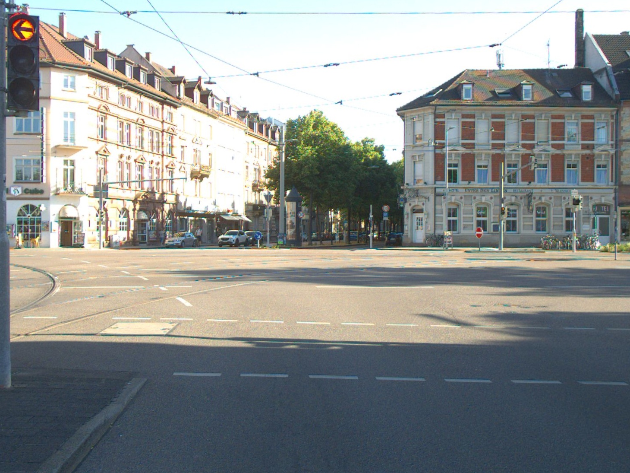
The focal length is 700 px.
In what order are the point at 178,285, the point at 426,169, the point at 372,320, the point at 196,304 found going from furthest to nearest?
the point at 426,169 → the point at 178,285 → the point at 196,304 → the point at 372,320

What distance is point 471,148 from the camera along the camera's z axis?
58240 millimetres

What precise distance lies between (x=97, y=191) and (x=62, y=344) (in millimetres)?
52038

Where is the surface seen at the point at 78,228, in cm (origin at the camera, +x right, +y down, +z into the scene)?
(-1985, -65, 5781)

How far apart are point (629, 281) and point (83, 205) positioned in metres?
47.8

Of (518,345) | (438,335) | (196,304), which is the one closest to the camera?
(518,345)

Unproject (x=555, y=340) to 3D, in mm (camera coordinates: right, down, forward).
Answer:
(3316, 1363, 9774)

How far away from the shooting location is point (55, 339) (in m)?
8.57

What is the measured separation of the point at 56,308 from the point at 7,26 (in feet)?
21.8

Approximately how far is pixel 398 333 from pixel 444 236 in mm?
44679

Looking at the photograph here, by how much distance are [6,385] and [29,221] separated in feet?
179

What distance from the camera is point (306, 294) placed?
1488 centimetres

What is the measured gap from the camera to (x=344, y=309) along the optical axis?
1250 centimetres

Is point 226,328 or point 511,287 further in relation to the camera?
point 511,287

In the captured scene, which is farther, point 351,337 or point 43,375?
point 351,337

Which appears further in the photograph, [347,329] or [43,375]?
[347,329]

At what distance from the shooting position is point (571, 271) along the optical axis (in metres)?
23.0

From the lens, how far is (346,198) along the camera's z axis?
247 feet

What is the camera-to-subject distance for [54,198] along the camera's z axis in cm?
5627

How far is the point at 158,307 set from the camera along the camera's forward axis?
1211 cm

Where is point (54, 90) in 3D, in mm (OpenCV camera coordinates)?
(-21373, -11420, 56143)

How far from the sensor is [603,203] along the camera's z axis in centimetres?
5941

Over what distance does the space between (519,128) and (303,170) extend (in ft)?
65.3
